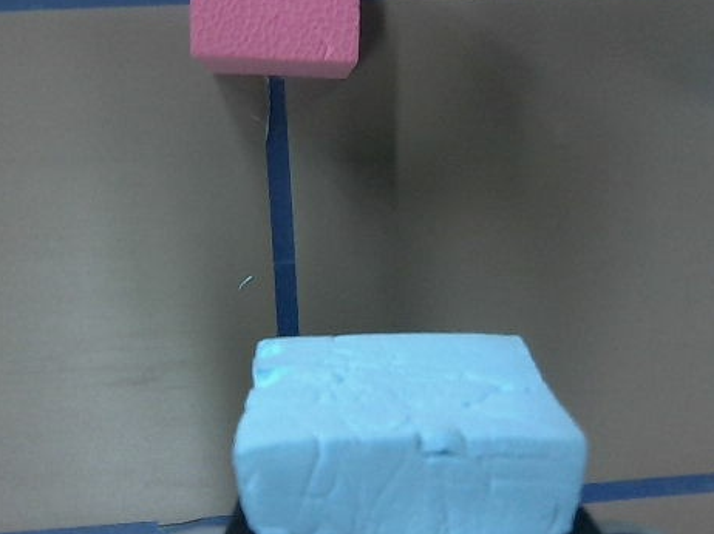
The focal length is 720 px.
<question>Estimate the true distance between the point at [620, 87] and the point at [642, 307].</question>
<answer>Approximately 0.103 m.</answer>
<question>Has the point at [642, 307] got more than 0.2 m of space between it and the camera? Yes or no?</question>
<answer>Yes.</answer>
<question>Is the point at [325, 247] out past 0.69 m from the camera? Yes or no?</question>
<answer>No.</answer>
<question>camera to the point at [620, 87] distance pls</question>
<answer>Approximately 0.322 m.</answer>
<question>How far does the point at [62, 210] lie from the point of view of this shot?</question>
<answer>Approximately 0.308 m.</answer>
